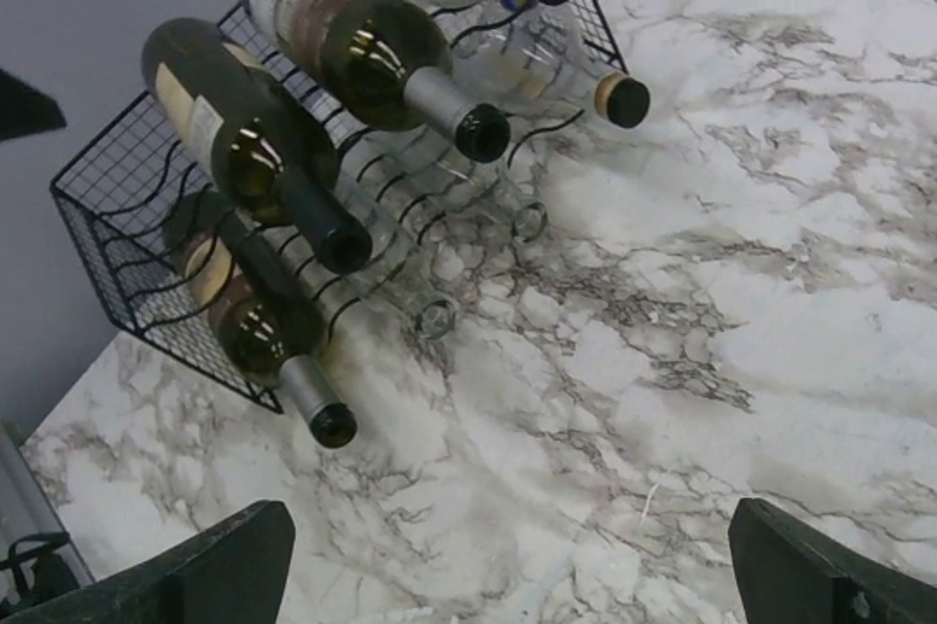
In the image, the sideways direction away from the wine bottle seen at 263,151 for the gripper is right.
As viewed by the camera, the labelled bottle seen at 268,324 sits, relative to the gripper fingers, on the left.
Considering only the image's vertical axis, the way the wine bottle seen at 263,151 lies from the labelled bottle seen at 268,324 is up.
